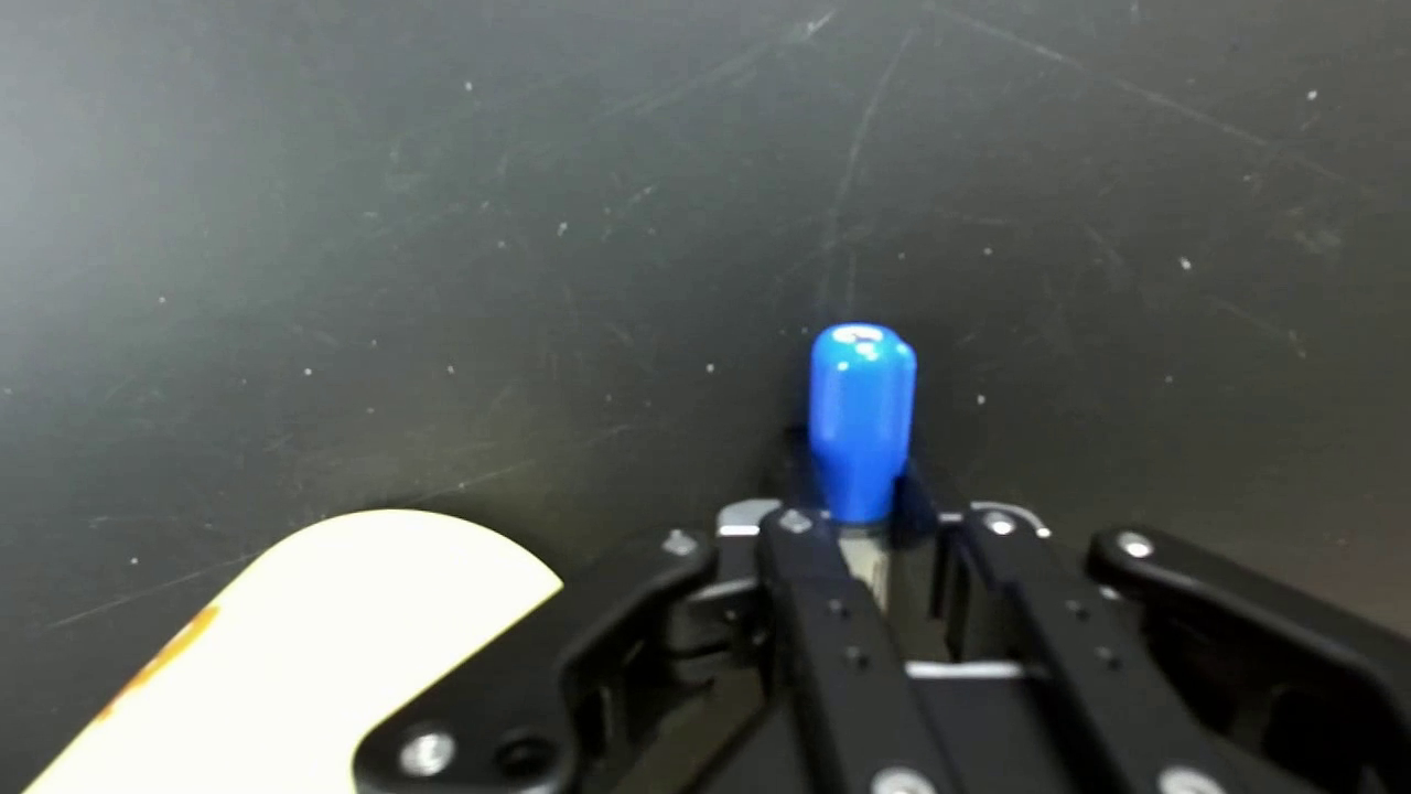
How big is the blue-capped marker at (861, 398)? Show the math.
Actual span ≈ 3.8 cm
Opposite edges: (855, 521), (866, 324)
Span in the image = √((866 − 855)² + (521 − 324)²) = 197 px
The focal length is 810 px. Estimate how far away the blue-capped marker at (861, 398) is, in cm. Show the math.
Distance = focal length × actual span ÷ span in the image = 810 × 3.8 ÷ 197 = 15.6 cm
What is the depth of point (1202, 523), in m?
0.183
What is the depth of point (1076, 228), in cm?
15.8
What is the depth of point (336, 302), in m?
0.161
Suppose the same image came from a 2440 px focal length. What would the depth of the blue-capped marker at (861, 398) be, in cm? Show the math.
Distance = focal length × actual span ÷ span in the image = 2440 × 3.8 ÷ 197 = 47.1 cm
